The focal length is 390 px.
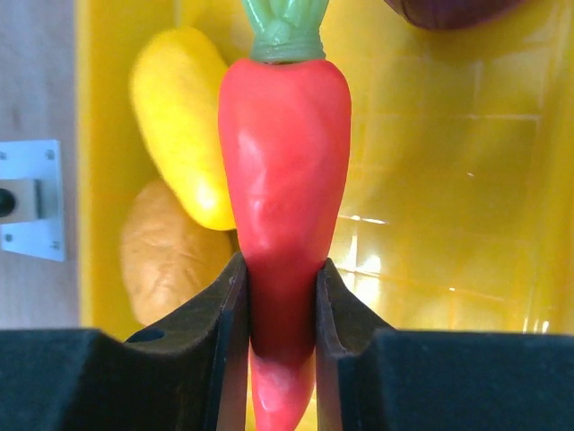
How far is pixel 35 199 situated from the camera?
32.9cm

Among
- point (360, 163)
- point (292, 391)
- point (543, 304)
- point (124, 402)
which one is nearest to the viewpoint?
point (124, 402)

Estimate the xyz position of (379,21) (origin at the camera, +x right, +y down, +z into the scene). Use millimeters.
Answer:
(46, -96, 189)

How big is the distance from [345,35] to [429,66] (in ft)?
0.15

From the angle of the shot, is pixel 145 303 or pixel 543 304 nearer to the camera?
pixel 543 304

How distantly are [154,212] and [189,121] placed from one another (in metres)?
0.06

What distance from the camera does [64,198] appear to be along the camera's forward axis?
1.055ft

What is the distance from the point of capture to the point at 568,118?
0.15 metres

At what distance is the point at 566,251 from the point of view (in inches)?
4.50

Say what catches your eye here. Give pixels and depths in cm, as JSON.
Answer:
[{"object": "carrot", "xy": [284, 180], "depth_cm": 10.8}, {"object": "yellow tray", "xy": [490, 162], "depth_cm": 17.0}]

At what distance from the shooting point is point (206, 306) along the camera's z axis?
0.304ft

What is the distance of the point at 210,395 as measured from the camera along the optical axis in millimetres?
68

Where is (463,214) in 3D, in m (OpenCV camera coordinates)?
(0.082, -0.001, 0.178)

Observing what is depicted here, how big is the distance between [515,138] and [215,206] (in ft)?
0.45

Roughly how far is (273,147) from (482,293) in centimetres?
13.0

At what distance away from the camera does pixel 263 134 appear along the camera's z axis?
0.10 meters

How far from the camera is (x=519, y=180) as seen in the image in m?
0.16

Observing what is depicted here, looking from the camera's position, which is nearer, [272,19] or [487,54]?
[272,19]
